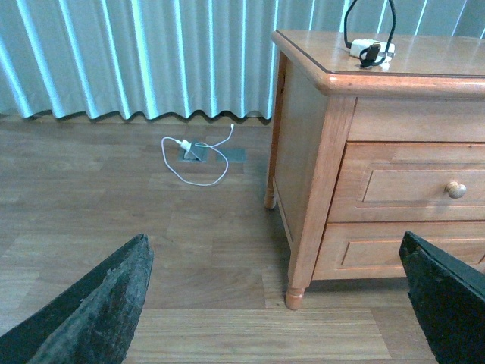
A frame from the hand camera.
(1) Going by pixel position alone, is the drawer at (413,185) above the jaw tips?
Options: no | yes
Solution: yes
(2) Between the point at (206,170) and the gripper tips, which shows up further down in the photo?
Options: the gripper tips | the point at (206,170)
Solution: the gripper tips
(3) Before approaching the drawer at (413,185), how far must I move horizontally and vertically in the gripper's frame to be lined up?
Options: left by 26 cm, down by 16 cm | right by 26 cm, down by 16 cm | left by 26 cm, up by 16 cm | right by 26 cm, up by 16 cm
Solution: right by 26 cm, down by 16 cm
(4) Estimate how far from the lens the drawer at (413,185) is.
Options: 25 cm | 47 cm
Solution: 47 cm
